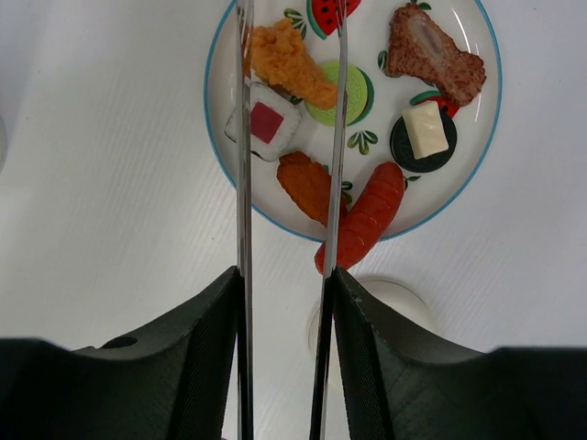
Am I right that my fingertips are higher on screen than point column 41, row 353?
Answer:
yes
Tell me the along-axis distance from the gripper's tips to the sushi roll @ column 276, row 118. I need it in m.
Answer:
0.125 m
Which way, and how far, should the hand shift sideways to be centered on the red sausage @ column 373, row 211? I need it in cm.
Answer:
right: 5.9 cm
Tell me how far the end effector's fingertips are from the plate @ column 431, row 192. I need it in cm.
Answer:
16.8 cm
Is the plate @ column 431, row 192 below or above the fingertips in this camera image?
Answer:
above
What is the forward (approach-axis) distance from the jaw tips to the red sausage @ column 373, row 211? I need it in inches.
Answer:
3.3 in
